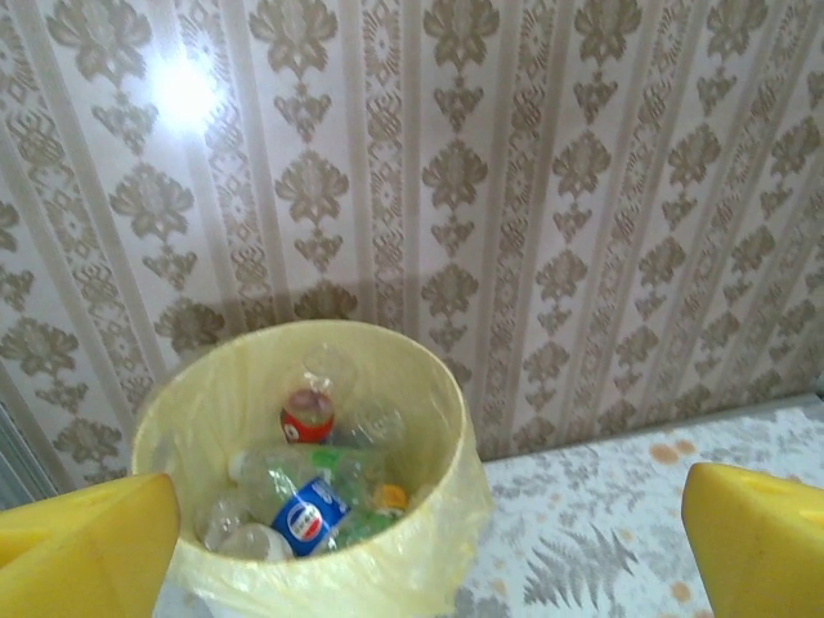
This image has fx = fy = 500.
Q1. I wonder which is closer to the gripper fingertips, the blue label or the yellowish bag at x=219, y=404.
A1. the blue label

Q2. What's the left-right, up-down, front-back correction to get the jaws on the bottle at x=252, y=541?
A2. left 12.8 centimetres, then down 25.4 centimetres, then forward 19.6 centimetres

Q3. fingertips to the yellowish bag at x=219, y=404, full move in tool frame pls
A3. left 19.4 centimetres, then down 22.3 centimetres, then forward 32.6 centimetres

